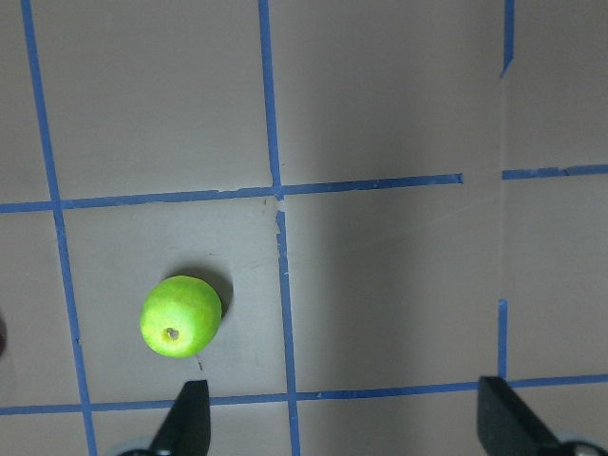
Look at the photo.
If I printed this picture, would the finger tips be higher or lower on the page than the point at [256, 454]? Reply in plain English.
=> In the picture, the finger tips appear higher than the point at [256, 454].
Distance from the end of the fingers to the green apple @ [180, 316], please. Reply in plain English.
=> Looks like 294 millimetres.
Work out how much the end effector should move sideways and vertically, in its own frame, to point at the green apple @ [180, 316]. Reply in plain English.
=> Move 135 millimetres to the left and 55 millimetres down.
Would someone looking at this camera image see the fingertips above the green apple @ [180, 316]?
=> No.
